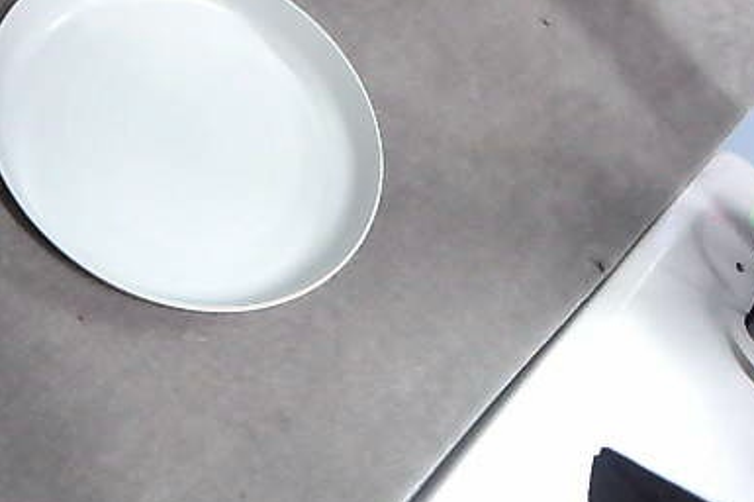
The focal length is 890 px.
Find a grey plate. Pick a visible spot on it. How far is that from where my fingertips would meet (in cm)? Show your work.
Where the fingertips would meet: at (270, 477), depth ≈ 12.3 cm
Grey plate: at (181, 124), depth ≈ 41.6 cm
Forward = object depth − fingertip depth = 41.6 − 12.3 = 29.3 cm
Right of the fingertips ≈ -4.0 cm
Down from the fingertips ≈ -9.5 cm
Distance = √(forward² + right² + down²) = √(29.3² + (-4.0)² + (-9.5)²) = 31.1 cm
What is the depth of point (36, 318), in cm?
35.8
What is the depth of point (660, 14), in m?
0.596
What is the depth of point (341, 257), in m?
0.409
